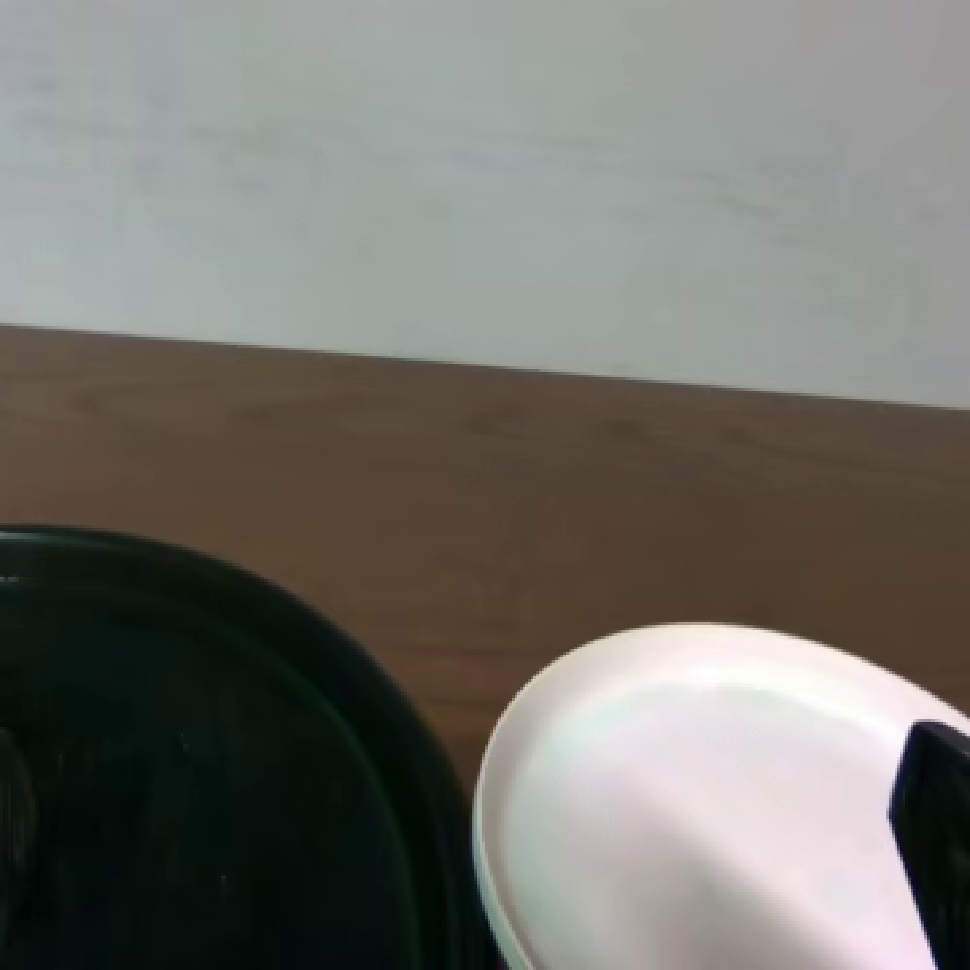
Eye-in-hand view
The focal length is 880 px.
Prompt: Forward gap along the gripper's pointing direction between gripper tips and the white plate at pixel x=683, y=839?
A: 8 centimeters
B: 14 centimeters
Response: B

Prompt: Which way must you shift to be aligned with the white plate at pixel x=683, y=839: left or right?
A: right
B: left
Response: A

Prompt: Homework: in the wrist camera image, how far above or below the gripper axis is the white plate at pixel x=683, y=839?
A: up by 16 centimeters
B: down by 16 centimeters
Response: B

